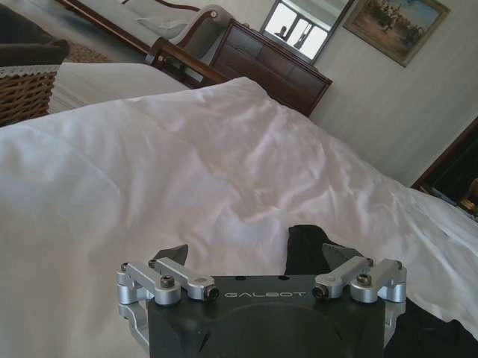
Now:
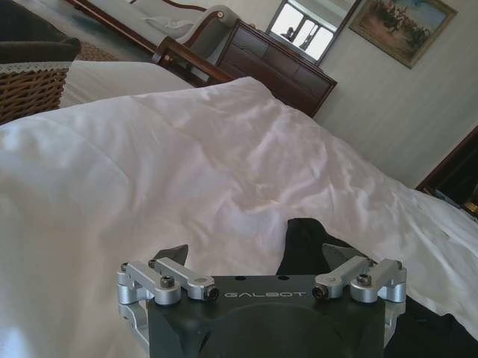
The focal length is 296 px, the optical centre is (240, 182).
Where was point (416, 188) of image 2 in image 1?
[412, 186]
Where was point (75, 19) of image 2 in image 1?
[65, 19]
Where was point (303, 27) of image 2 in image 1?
[297, 27]
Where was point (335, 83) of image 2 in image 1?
[330, 81]
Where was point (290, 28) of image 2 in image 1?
[284, 27]
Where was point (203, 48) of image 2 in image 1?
[197, 48]
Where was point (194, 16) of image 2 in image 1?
[188, 15]
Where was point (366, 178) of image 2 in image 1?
[364, 179]
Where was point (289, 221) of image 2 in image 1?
[290, 228]
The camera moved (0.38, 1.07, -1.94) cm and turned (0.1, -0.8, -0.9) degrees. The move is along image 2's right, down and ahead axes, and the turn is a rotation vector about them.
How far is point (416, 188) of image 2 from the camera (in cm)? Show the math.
In image 1: (412, 186)
Lens distortion: small
With the camera's turn undone = (412, 186) rotated by (-0.1, 0.8, 0.9) degrees = (417, 189)
Disparity in x = 417 - 416 = 1 px, too small to triangulate
Depth by eye ≈ 344.0 cm
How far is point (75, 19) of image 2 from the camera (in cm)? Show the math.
In image 1: (65, 19)
Lens distortion: small
With the camera's turn undone = (65, 19) rotated by (-0.1, 0.8, 0.9) degrees = (73, 18)
Disparity in x = 73 - 75 = -2 px, too small to triangulate
Depth by eye ≈ 297.1 cm
